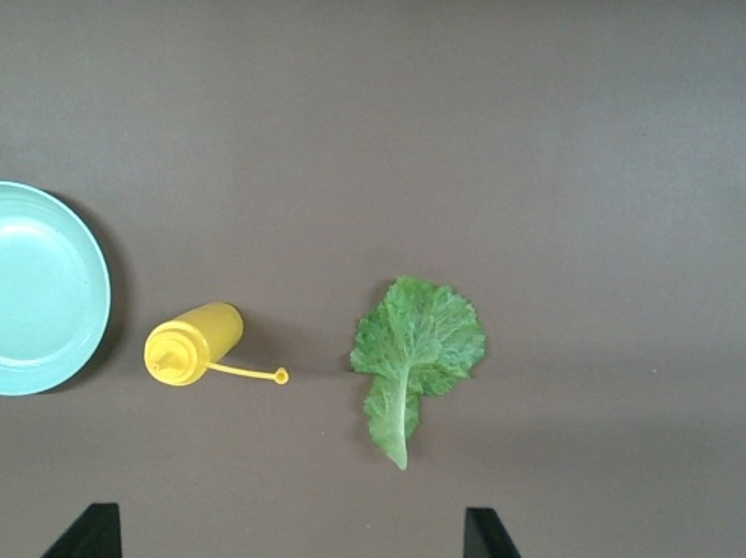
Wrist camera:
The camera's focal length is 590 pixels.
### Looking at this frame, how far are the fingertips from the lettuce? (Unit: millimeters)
382

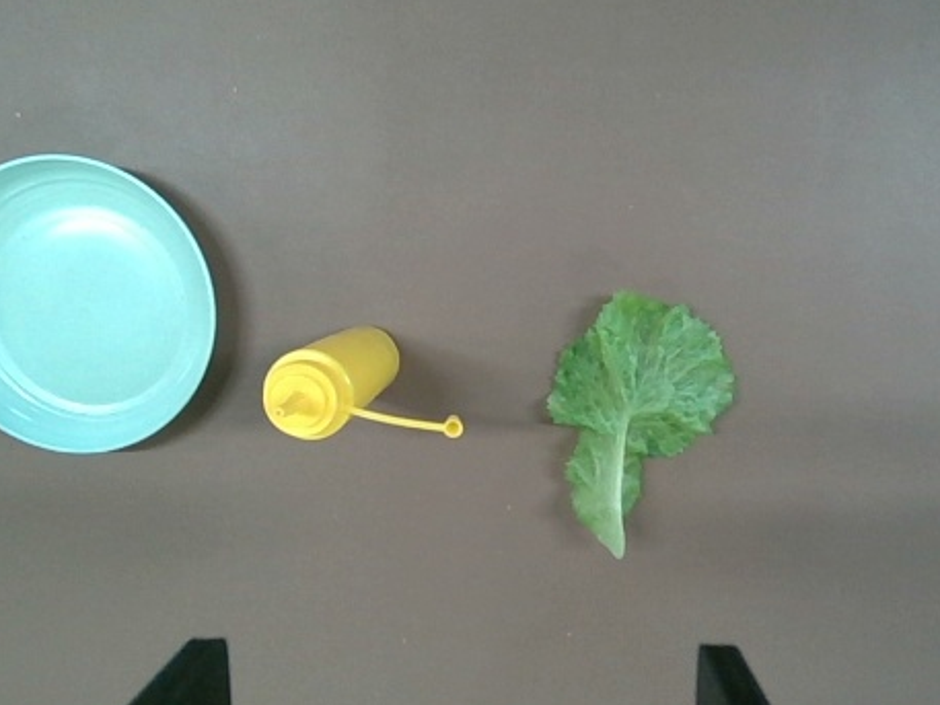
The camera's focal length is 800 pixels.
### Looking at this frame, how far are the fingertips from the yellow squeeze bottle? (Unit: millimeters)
259

